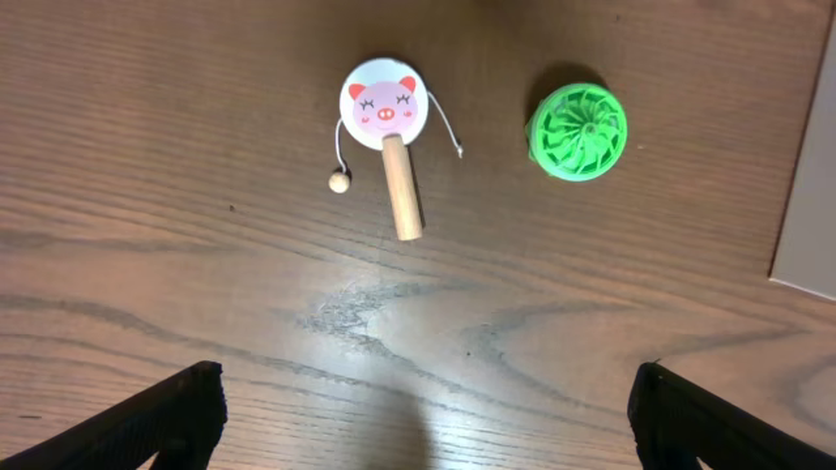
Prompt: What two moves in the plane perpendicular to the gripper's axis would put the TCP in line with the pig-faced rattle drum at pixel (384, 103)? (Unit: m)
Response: Move the gripper 0.020m left and 0.034m up.

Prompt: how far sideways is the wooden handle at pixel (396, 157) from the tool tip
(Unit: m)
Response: Just about 0.013m left.

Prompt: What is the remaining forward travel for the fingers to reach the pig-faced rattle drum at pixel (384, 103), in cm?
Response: Close to 17.4cm.

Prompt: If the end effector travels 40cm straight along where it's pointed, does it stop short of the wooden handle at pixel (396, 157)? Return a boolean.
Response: False

